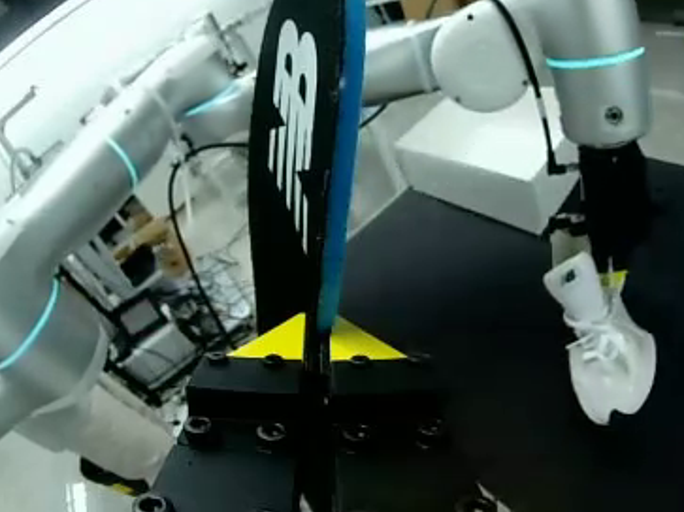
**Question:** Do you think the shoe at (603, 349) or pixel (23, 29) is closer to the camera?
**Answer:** shoe at (603, 349)

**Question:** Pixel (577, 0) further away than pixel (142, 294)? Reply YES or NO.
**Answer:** NO

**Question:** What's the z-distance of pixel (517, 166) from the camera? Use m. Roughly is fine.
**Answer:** 0.7

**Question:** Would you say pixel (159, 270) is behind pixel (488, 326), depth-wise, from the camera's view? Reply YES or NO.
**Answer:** YES

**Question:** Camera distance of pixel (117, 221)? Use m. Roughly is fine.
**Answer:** 3.9

